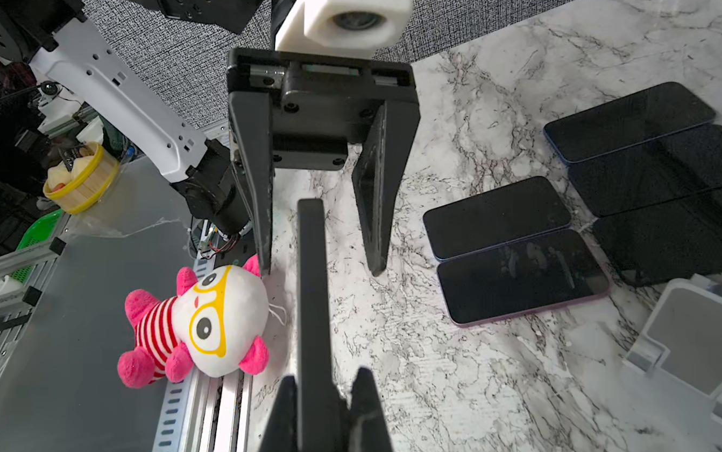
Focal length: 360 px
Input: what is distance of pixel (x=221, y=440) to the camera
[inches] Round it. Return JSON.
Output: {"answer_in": 16}
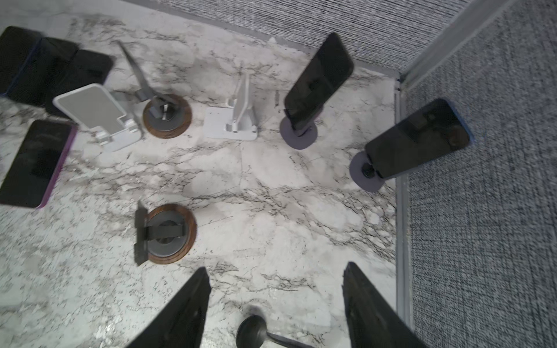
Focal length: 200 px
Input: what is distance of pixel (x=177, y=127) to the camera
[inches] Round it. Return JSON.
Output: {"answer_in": 15}
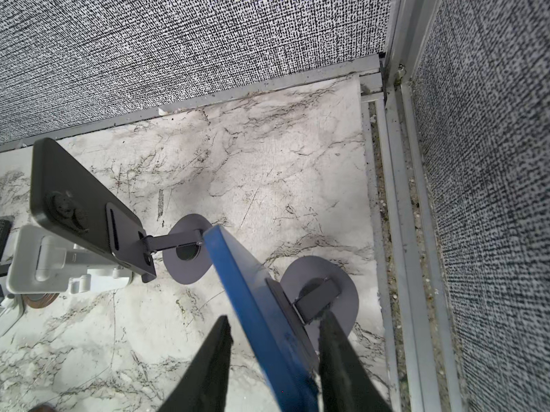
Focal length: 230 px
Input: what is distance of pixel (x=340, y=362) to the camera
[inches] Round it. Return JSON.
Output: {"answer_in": 3}
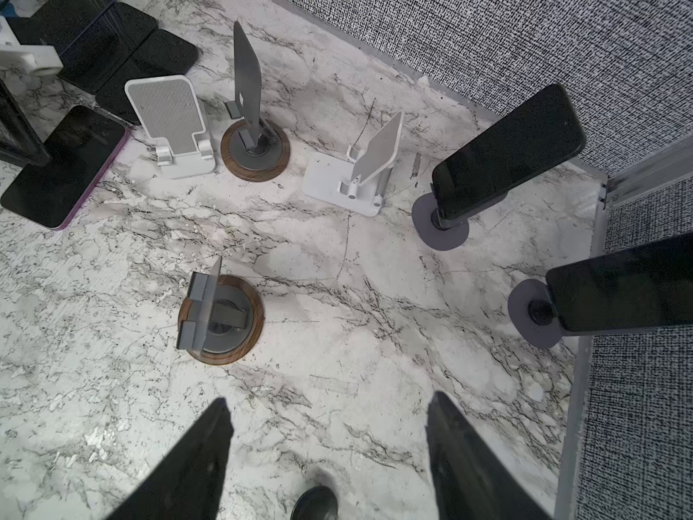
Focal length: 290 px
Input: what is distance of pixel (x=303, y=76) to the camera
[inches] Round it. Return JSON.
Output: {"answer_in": 17}
